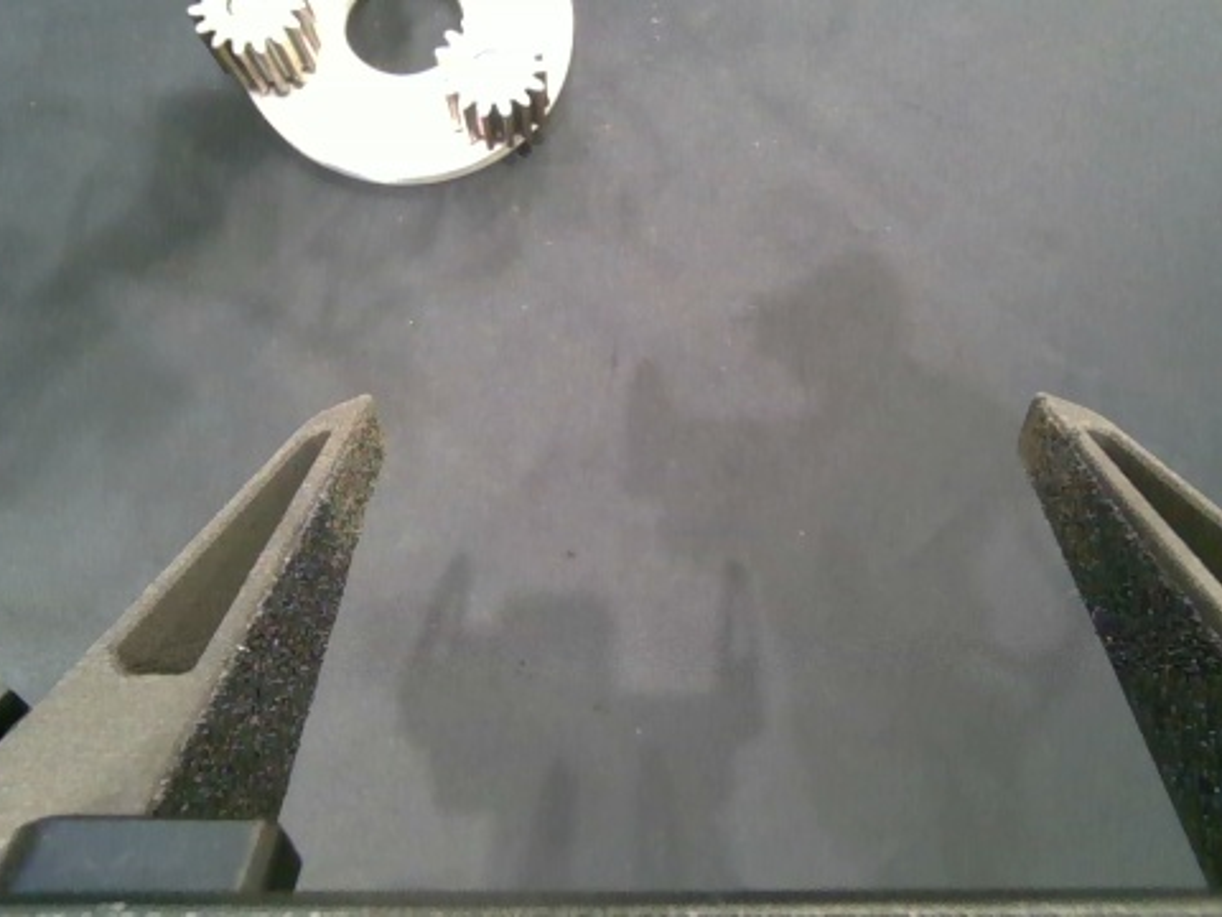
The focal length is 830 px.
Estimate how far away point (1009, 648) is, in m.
0.324
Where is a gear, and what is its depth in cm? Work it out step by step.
Position in the image: (253, 42)
Endpoints: (210, 48), (316, 48)
Apparent size = 316 - 210 = 106 px
Real size: about 4.0 cm
Distance from the camera = focal length * real size / apparent size = 830 * 4.0 / 106 = 31.3 cm
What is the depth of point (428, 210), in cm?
33.5
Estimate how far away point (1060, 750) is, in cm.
31.9
